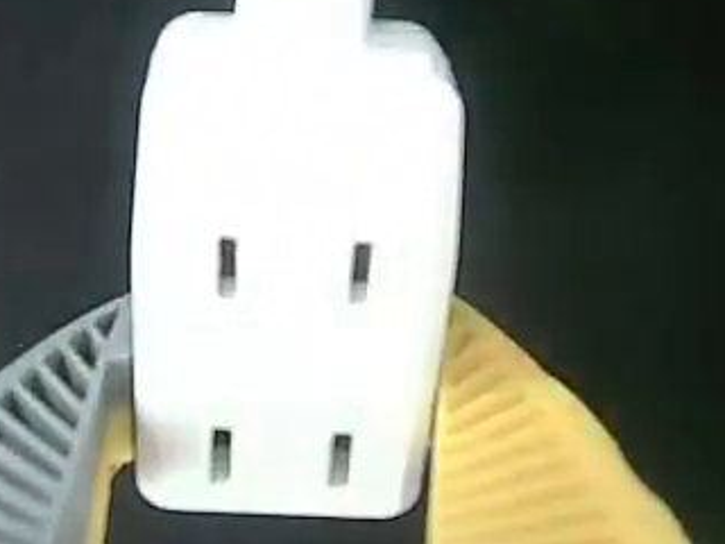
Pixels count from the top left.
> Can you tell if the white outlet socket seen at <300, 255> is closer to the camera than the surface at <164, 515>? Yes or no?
yes
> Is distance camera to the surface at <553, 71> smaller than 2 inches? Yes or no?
no
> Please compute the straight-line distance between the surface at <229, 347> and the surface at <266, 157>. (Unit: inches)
~0.8 inches
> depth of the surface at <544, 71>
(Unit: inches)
~5.5 inches
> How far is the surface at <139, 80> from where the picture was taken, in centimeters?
~13.5 centimeters
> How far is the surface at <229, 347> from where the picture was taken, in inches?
~4.0 inches
